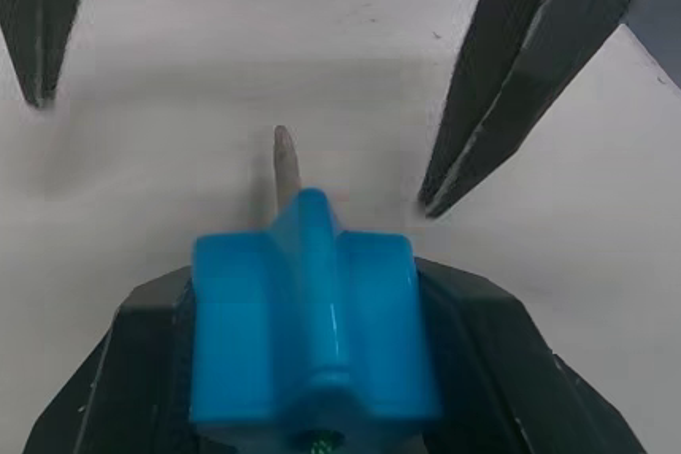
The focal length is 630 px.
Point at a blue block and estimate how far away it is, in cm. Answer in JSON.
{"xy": [308, 326], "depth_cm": 7.2}
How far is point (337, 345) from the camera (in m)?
0.07
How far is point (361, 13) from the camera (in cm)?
16.9
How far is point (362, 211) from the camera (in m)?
0.12
